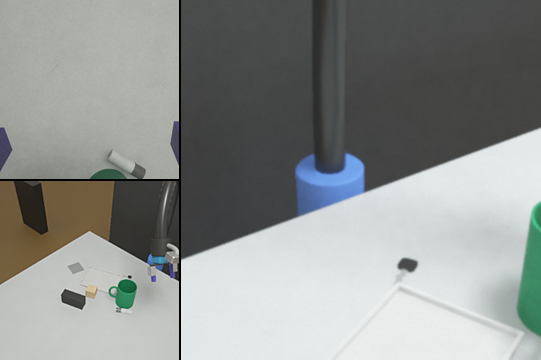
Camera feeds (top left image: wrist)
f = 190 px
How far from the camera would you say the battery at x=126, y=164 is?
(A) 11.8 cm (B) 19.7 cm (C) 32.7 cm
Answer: (C)
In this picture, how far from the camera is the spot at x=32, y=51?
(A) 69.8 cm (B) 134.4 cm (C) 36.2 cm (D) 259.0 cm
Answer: (C)
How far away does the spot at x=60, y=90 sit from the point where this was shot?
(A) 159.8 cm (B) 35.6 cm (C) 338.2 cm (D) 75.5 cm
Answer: (B)
